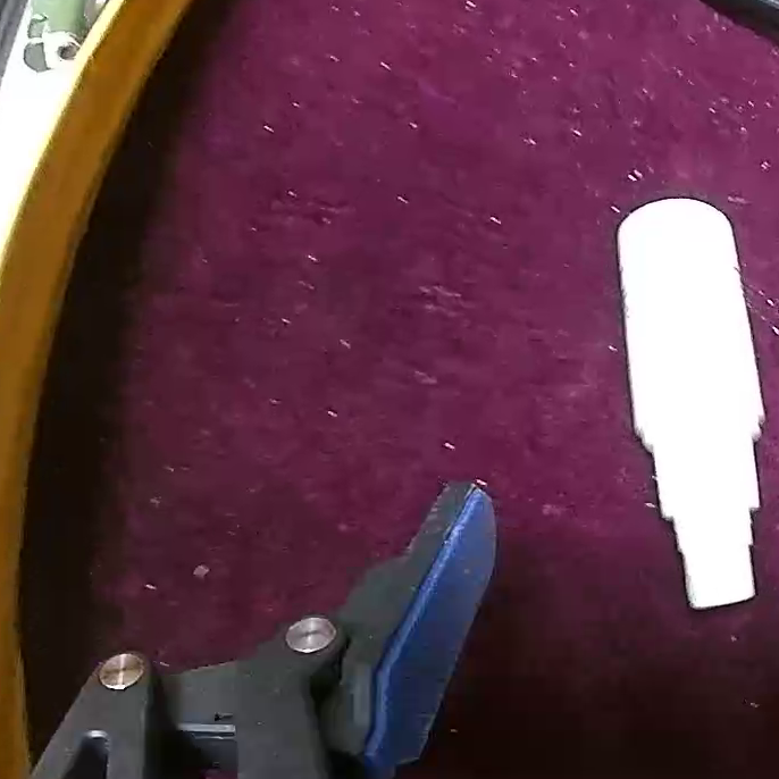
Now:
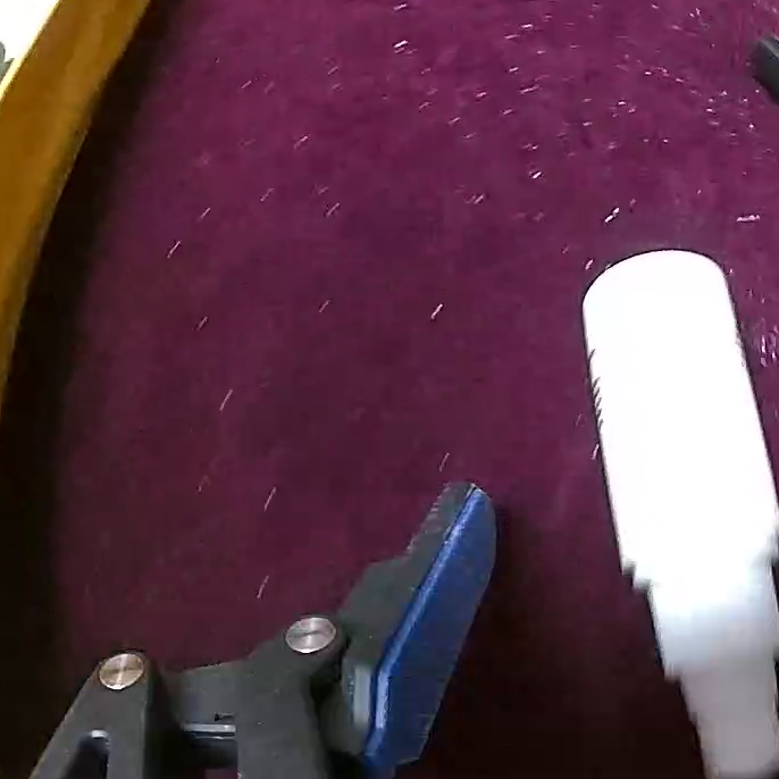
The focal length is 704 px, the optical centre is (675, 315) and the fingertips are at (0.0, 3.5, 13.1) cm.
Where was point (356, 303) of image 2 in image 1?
[419, 210]
